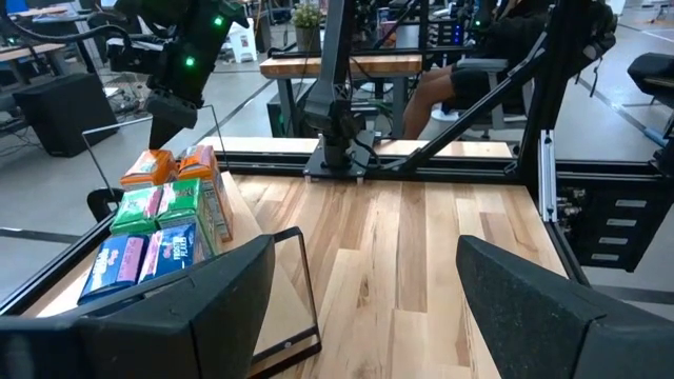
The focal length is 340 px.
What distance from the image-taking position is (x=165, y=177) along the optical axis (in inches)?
17.30

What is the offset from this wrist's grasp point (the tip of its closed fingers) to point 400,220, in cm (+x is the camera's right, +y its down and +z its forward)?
(9.4, 2.9, 47.2)

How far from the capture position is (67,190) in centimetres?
252.9

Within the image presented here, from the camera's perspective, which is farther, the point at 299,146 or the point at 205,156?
the point at 299,146

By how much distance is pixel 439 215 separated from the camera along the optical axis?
588mm

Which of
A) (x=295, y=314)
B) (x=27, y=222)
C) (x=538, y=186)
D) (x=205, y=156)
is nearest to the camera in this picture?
(x=295, y=314)

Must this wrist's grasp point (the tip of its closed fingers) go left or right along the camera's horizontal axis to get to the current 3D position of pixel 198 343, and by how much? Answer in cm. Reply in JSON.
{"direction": "left", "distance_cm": 3.5}

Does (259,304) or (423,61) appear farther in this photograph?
(423,61)

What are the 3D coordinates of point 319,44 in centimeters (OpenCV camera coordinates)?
(-11.0, -82.8, 190.7)

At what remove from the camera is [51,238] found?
203.5 centimetres

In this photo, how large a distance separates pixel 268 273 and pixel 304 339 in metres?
0.308

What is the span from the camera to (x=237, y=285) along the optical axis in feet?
0.247

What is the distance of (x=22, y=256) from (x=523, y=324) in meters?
2.629

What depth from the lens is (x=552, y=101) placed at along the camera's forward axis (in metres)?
0.548

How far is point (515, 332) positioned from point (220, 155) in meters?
0.804

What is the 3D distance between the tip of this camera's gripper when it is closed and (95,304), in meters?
0.253

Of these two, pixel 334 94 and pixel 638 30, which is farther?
pixel 638 30

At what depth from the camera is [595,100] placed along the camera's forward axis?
10.989 feet

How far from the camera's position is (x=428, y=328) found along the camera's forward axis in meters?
0.404

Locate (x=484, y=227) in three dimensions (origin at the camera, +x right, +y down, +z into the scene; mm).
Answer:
(236, 58, 550)

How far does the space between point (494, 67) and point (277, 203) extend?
5.957ft

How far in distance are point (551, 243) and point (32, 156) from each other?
13.399 feet

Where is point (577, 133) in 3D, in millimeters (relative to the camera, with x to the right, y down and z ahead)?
(1961, -486, 2778)

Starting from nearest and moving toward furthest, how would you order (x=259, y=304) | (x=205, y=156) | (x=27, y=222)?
(x=259, y=304) < (x=205, y=156) < (x=27, y=222)

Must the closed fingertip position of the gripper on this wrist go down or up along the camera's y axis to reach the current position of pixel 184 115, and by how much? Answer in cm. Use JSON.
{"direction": "up", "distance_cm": 10.7}

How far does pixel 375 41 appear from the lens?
1806 millimetres

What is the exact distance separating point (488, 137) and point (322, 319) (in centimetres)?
222.7
